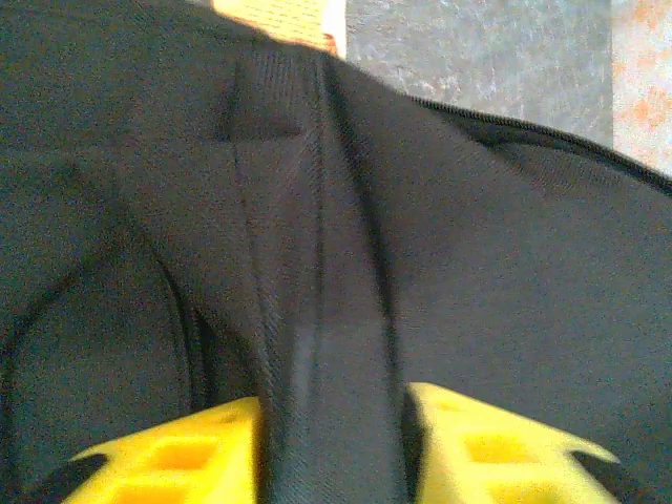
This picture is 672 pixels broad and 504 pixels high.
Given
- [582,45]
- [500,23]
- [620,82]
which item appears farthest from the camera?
[620,82]

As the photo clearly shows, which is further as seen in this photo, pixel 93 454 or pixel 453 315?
pixel 453 315

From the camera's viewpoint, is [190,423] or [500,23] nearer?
[190,423]

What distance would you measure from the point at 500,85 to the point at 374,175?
0.427 m

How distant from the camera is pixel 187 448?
71mm

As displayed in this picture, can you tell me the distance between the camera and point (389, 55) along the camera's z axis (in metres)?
0.385

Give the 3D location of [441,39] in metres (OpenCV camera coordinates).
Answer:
(0.113, -0.219, 0.420)

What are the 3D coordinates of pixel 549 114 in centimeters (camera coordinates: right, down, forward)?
(27.8, -17.5, 52.0)

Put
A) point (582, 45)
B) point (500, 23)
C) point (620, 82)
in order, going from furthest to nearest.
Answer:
1. point (620, 82)
2. point (582, 45)
3. point (500, 23)

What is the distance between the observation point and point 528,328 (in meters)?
0.113

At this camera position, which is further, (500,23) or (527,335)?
(500,23)

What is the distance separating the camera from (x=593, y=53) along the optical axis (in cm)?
57.3

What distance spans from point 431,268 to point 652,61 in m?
0.711

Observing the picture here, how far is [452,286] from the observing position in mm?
113

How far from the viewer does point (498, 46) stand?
0.466 meters

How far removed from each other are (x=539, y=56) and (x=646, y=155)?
0.830 ft

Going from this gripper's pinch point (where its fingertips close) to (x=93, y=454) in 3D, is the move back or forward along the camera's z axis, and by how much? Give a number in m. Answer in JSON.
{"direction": "back", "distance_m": 0.028}

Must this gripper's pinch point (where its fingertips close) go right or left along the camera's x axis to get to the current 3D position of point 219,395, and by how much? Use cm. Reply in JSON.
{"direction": "left", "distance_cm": 3.3}

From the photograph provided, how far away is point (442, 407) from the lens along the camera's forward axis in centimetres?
8.0

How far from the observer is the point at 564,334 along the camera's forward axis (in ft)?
0.375

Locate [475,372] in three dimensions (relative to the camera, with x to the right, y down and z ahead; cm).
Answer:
(3.8, 3.2, 10.9)

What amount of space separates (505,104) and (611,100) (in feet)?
0.814

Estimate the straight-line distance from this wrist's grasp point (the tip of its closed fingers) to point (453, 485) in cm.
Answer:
3.8

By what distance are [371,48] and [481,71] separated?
0.152 meters

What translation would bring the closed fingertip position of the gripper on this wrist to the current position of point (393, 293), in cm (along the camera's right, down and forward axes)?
(1.5, -2.4, 1.7)

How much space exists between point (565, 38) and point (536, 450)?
0.627m

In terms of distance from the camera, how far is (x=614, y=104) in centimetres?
63.0
